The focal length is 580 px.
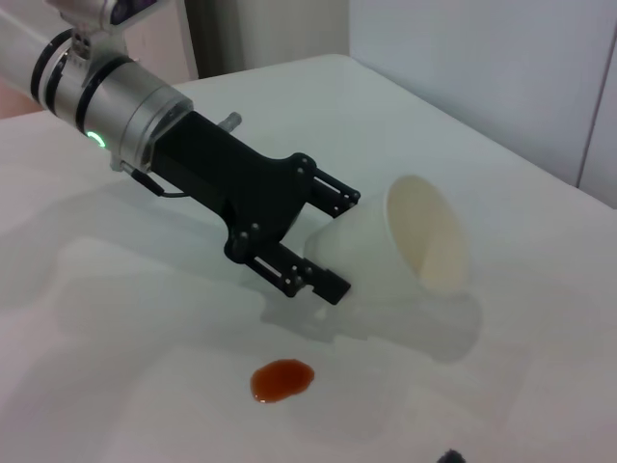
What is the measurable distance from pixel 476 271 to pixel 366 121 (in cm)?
27.8

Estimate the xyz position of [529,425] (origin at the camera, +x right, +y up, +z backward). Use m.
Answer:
(0.120, -0.108, -0.329)

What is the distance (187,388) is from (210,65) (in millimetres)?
1771

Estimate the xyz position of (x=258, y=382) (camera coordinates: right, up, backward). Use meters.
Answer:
(-0.035, -0.092, -0.359)

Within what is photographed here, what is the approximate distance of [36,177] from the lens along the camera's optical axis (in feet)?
1.895

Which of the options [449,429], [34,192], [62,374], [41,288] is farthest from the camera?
[34,192]

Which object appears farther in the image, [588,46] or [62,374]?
[588,46]

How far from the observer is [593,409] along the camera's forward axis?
1.106 ft

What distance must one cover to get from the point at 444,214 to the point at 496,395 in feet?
0.367

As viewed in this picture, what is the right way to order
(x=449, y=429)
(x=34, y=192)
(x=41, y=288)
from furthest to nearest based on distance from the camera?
(x=34, y=192) > (x=41, y=288) > (x=449, y=429)

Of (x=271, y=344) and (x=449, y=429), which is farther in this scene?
(x=271, y=344)

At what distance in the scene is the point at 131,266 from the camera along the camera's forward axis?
18.04 inches

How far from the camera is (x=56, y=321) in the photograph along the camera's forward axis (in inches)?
16.16

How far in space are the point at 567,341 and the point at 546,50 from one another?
0.284 meters

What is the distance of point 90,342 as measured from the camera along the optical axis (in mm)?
393

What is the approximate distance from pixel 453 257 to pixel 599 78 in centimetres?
24.6

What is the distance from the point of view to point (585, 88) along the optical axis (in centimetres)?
50.7

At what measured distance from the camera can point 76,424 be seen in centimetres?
34.0

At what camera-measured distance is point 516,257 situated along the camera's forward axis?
1.483 ft

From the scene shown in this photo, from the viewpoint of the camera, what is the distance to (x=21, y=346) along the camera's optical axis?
391 millimetres

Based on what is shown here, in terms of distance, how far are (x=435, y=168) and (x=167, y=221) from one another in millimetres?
258

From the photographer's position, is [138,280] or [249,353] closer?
[249,353]

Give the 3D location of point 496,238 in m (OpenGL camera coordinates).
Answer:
(0.146, -0.004, -0.473)
